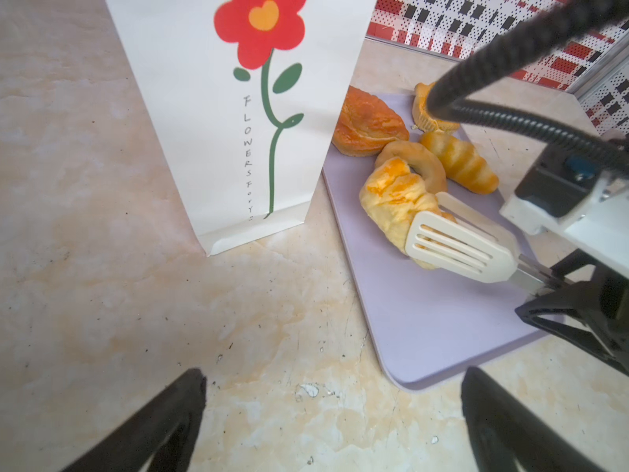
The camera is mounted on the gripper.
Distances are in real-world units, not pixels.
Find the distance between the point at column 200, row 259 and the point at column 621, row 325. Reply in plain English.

It comes to 31.0 cm.

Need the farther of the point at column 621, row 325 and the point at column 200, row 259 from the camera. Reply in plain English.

The point at column 200, row 259 is more distant.

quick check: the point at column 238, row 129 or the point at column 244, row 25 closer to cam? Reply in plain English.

I'd say the point at column 244, row 25.

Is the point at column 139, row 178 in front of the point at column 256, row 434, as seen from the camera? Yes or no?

no

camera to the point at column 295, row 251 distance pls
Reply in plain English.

The point at column 295, row 251 sits about 29.1 cm away.

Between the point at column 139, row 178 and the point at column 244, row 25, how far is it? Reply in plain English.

Around 23.8 cm.

